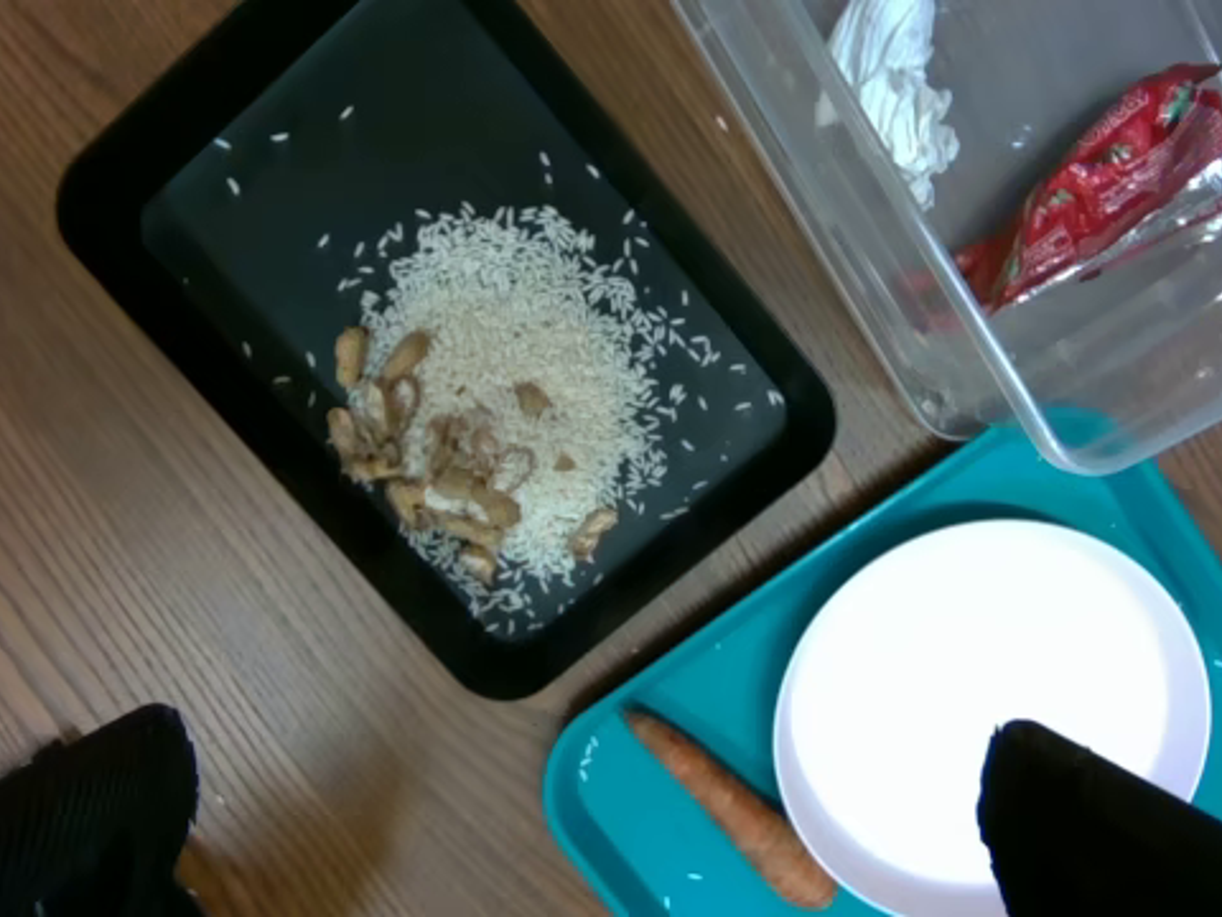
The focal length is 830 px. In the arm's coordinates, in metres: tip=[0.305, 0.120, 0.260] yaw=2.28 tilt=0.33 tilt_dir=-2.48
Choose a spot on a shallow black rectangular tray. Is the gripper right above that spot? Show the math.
Shallow black rectangular tray: pixel (212, 87)
Where the gripper would land: (576, 464)
Error right in the image ≈ -0.144 m
Error up in the image ≈ 0.149 m
Image right, in the arm's axes = (cos(yaw), sin(yaw)) = (cos(2.28), sin(2.28)) = (-0.651, 0.759)
Image up, in the arm's axes = (-sin(yaw), cos(yaw)) = (-0.759, -0.651)
Move = error right × image right + error up × image up = -0.144 × (-0.651, 0.759) + 0.149 × (-0.759, -0.651) = (-0.019, -0.206) m
New position = tip + move = (0.305, 0.120) + (-0.019, -0.206) = (0.286, -0.086) m
Length of the move = √((-0.019)² + (-0.206)²) = 0.207 m
Lined up (within 0.02 m)? 0.207 ≥ 0.02, so no
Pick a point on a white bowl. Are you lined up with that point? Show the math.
White bowl: pixel (1004, 622)
Where the gripper would land: (576, 464)
Error right in the image ≈ 0.186 m
Error up in the image ≈ -0.066 m
Image right, in the arm's axes = (cos(yaw), sin(yaw)) = (cos(2.28), sin(2.28)) = (-0.651, 0.759)
Image up, in the arm's axes = (-sin(yaw), cos(yaw)) = (-0.759, -0.651)
Move = error right × image right + error up × image up = 0.186 × (-0.651, 0.759) + (-0.066) × (-0.759, -0.651) = (-0.071, 0.184) m
New position = tip + move = (0.305, 0.120) + (-0.071, 0.184) = (0.234, 0.304) m
Length of the move = √((-0.071)² + 0.184²) = 0.197 m
Lined up (within 0.02 m)? 0.197 ≥ 0.02, so no
